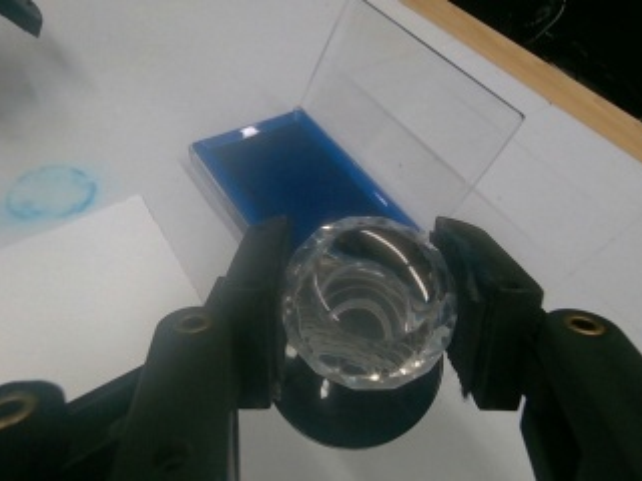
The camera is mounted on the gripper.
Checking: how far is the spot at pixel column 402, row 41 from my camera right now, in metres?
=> I'd say 0.254 m.
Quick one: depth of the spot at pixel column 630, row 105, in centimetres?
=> It's about 157.5 cm away.
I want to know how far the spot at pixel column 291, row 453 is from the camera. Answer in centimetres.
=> 19.1 cm from the camera.
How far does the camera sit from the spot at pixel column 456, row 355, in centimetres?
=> Somewhere near 8.8 cm.
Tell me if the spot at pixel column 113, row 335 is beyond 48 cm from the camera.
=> nope
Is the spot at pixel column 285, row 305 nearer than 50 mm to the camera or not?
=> nope
